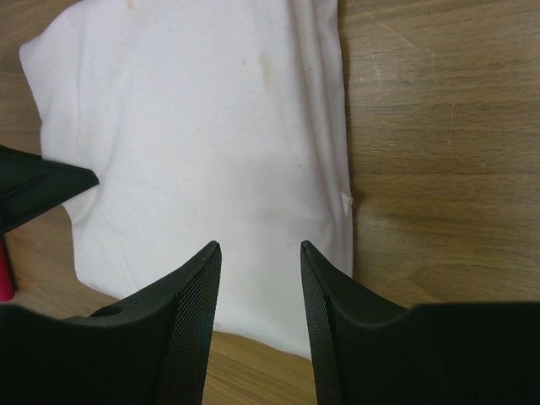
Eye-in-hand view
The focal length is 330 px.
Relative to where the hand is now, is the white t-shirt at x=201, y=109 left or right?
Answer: The answer is left.
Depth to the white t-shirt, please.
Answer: Around 18.6 centimeters.
